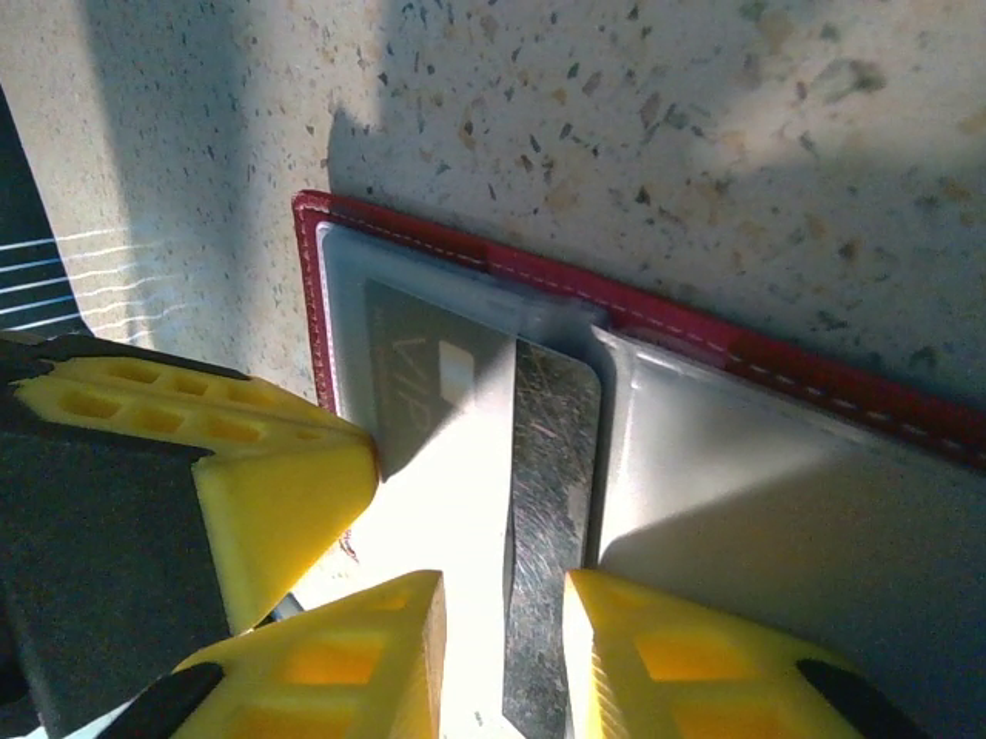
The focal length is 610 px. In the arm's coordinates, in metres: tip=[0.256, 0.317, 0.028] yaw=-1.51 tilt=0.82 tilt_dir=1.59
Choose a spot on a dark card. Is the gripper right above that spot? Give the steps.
Dark card: at (547, 461)
Where the gripper would land: (544, 571)
Error right in the picture ≈ 0.001 m
Error up in the picture ≈ 0.022 m
Picture right, in the arm's axes = (cos(yaw), sin(yaw)) = (cos(-1.51), sin(-1.51)) = (0.061, -0.998)
Picture up, in the arm's axes = (-sin(yaw), cos(yaw)) = (0.998, 0.061)
Move = error right × picture right + error up × picture up = 0.001 × (0.061, -0.998) + 0.022 × (0.998, 0.061) = (0.022, 0.000) m
Goal = tip + move = (0.256, 0.317) + (0.022, 0.000) = (0.278, 0.317) m
Distance to move = √(0.022² + 0.000²) = 0.022 m
Lined up (within 0.02 m)? 0.022 ≥ 0.02, so no
